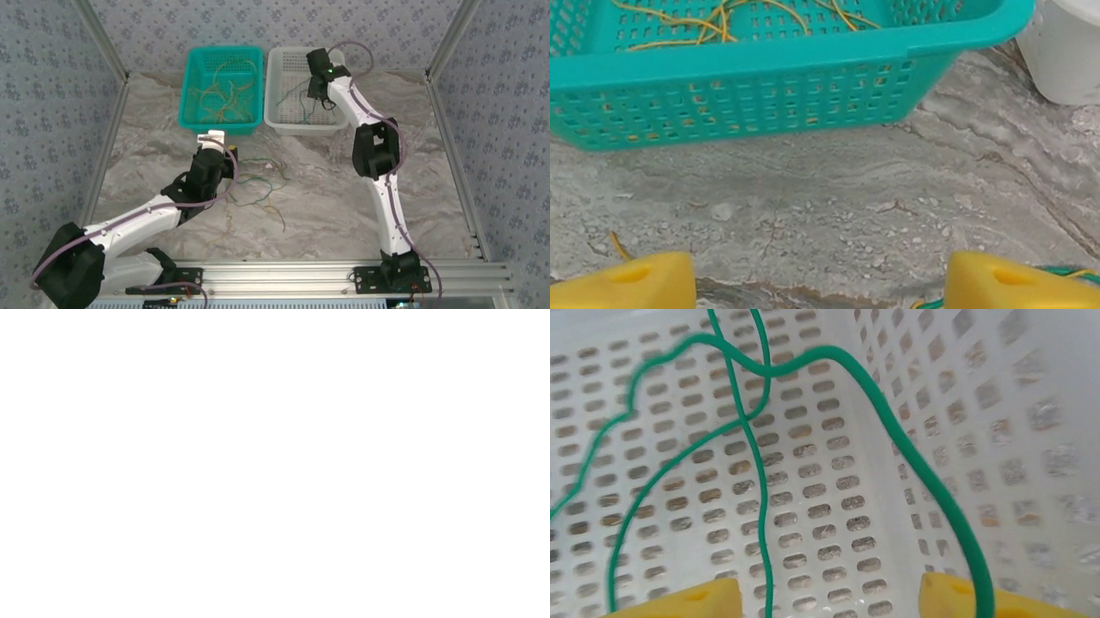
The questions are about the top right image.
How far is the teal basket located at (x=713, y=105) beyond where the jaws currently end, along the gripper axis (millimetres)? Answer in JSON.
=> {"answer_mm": 141}
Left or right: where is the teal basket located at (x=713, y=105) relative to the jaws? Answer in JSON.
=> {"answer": "left"}
